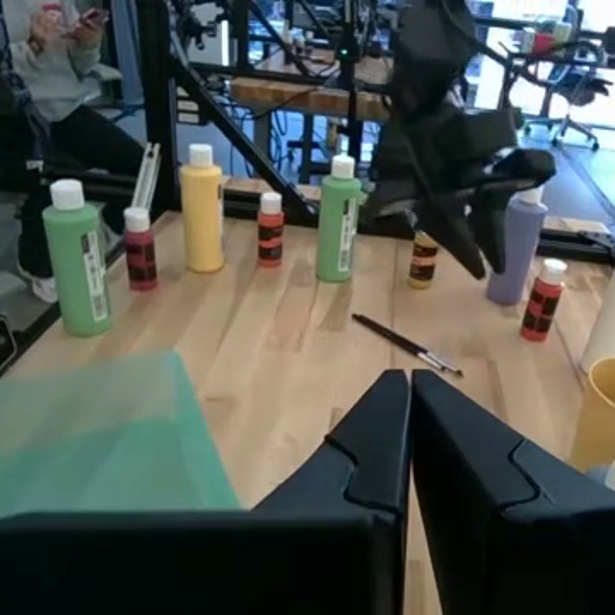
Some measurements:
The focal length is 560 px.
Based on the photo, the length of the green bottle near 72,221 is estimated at 162 mm.
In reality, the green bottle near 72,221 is 50 mm wide.
